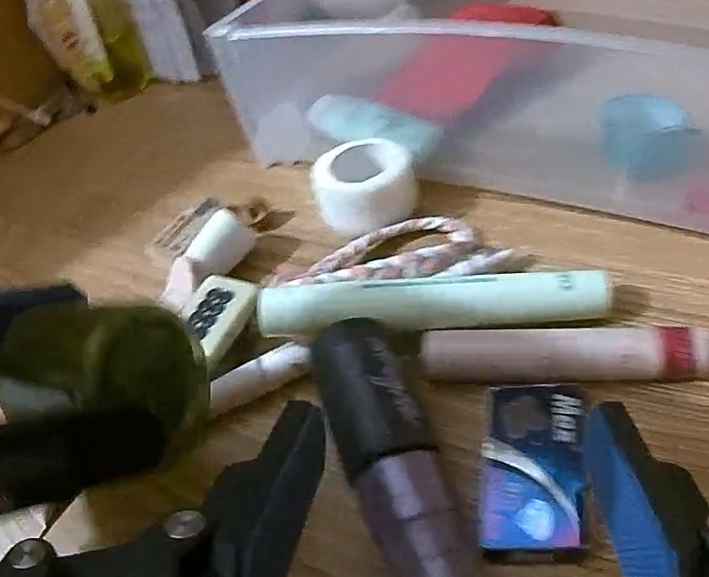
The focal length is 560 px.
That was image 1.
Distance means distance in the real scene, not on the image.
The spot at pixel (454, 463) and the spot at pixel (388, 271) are 66 millimeters apart.
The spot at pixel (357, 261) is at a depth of 211 millimeters.
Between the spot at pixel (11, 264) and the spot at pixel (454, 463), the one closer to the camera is the spot at pixel (454, 463).
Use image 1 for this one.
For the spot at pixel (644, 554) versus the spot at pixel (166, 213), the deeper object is the spot at pixel (166, 213).
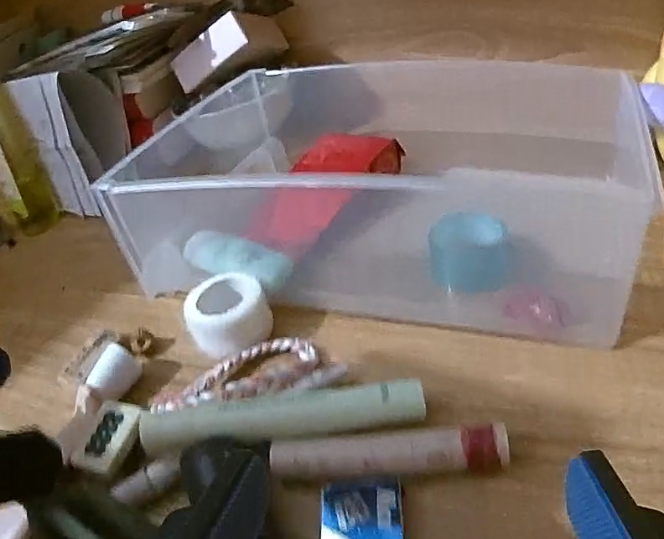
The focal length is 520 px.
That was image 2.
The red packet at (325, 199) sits 201 millimeters from the camera.
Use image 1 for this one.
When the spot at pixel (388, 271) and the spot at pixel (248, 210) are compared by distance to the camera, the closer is the spot at pixel (388, 271).
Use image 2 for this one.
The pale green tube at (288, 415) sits 180 millimeters from the camera.
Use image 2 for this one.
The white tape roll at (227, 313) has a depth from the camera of 226 millimeters.
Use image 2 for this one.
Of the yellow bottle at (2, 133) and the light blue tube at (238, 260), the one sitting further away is the yellow bottle.
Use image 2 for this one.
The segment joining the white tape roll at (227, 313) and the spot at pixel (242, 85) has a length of 192 millimeters.
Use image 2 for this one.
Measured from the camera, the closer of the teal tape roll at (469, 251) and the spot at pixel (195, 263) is the teal tape roll at (469, 251).
